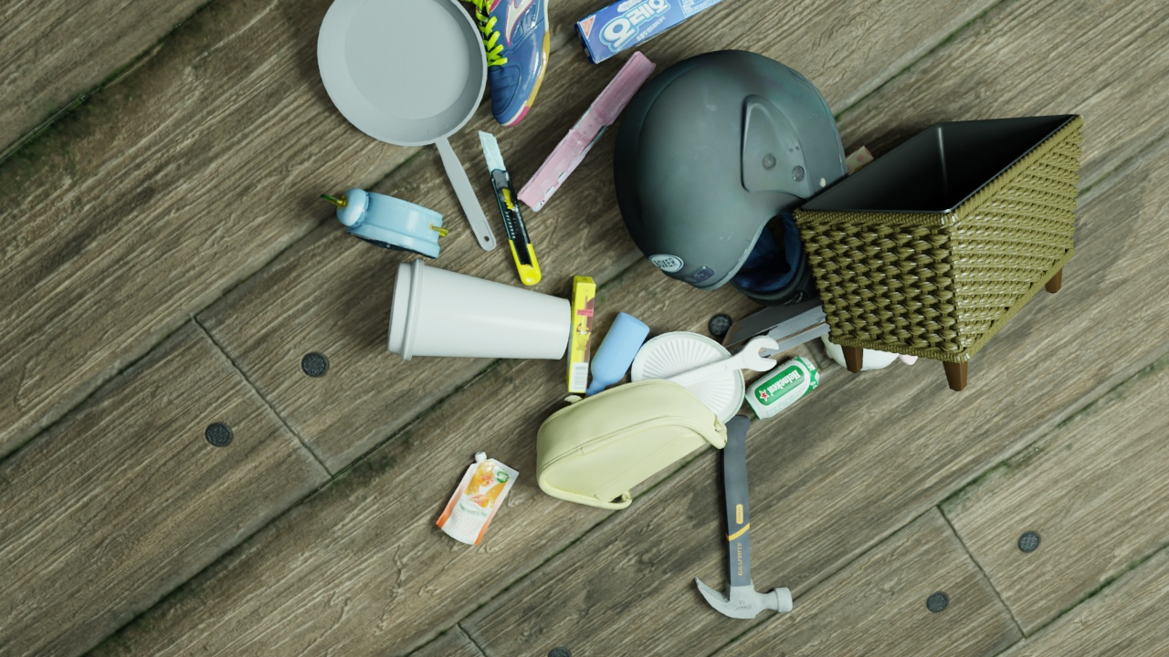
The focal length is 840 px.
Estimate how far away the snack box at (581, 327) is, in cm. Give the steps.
Edge pixels: (585, 276), (575, 393)
Actual span across the view ≈ 15.8 cm
Span in pixels = sqrt((585 - 575)^2 + (393 - 276)^2) = 117 px
Distance = focal length * actual span / span in pixels = 840 * 15.8 / 117 = 113.4 cm
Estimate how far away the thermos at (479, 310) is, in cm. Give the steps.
Edge pixels: (391, 305), (570, 329)
Actual span across the view ≈ 23.3 cm
Span in pixels = sqrt((570 - 391)^2 + (329 - 305)^2) = 181 px
Distance = focal length * actual span / span in pixels = 840 * 23.3 / 181 = 108.1 cm
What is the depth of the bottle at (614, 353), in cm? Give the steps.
Edge pixels: (635, 317), (590, 395)
Actual span across the view ≈ 12.3 cm
Span in pixels = sqrt((635 - 590)^2 + (395 - 317)^2) = 90 px
Distance = focal length * actual span / span in pixels = 840 * 12.3 / 90 = 114.8 cm
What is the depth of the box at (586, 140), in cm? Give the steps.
Edge pixels: (647, 58), (525, 206)
Actual span across the view ≈ 24.1 cm
Span in pixels = sqrt((647 - 525)^2 + (206 - 58)^2) = 192 px
Distance = focal length * actual span / span in pixels = 840 * 24.1 / 192 = 105.4 cm
